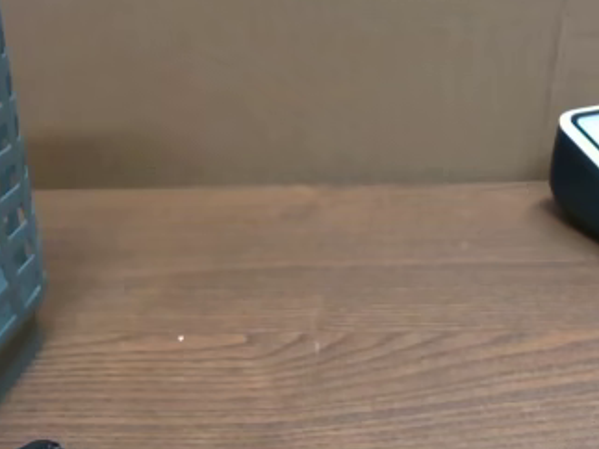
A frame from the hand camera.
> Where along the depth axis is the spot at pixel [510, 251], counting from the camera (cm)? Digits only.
47.9
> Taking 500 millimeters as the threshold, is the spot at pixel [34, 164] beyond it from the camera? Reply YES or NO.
YES
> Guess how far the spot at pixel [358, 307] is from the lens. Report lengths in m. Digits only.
0.426
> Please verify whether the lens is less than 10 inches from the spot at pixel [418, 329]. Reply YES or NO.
NO
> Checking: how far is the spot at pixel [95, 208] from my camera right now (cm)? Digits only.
61.5
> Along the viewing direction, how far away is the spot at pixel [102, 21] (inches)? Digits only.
24.0
